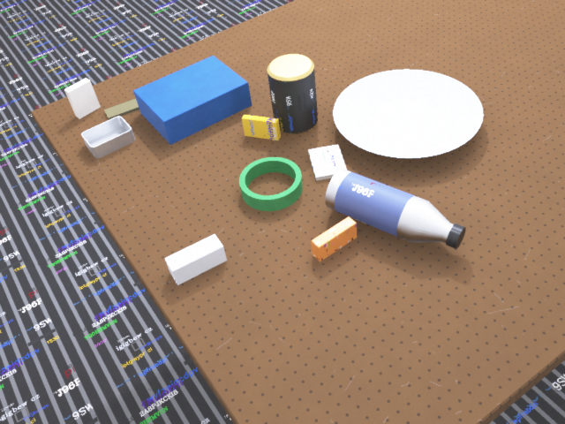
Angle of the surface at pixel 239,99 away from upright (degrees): 0
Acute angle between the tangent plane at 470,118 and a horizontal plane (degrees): 32
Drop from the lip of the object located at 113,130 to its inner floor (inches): 0.9
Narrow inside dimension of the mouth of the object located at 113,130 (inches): 2.0
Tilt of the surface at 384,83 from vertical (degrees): 58
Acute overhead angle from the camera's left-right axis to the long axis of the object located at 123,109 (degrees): 27
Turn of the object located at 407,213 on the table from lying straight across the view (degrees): 35
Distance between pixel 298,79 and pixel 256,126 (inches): 4.4
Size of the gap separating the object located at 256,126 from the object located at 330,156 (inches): 2.4
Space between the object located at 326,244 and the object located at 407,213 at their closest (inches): 0.3
